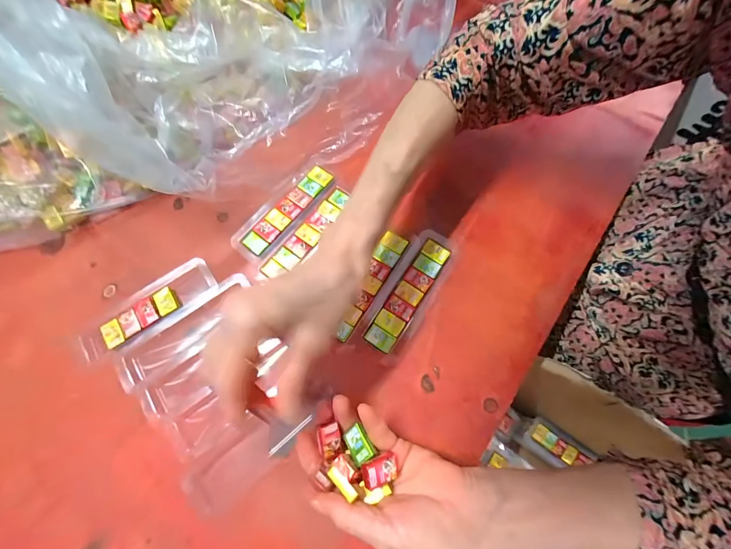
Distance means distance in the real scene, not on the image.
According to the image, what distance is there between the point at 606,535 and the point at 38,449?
0.457m

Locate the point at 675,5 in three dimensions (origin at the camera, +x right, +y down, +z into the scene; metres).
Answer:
(0.174, -0.151, 0.175)

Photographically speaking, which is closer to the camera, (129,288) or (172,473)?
(172,473)

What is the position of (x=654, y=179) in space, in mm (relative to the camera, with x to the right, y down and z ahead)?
(316, -104, 341)

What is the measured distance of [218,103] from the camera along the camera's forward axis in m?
0.331

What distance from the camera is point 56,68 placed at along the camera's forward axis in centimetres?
26.5

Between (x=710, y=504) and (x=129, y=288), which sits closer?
(x=710, y=504)

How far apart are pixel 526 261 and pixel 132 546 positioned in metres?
0.424

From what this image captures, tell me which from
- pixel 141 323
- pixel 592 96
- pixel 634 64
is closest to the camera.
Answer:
pixel 634 64

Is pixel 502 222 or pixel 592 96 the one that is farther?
pixel 502 222

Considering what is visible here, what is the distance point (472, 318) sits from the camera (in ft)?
0.969

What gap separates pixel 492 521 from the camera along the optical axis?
20.3 centimetres

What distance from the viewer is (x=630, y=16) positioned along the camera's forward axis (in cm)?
18.7

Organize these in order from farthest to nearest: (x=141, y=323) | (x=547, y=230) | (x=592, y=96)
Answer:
(x=547, y=230) → (x=141, y=323) → (x=592, y=96)

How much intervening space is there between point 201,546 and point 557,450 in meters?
0.514

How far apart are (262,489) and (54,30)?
426 millimetres

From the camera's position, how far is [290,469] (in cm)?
26.0

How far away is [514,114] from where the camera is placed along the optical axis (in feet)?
0.989

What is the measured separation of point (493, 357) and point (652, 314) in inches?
7.33

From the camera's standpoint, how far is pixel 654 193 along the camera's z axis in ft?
1.117

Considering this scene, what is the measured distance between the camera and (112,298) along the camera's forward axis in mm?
314

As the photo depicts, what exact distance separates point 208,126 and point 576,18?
339mm

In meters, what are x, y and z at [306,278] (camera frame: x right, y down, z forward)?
(-0.035, 0.003, 0.186)
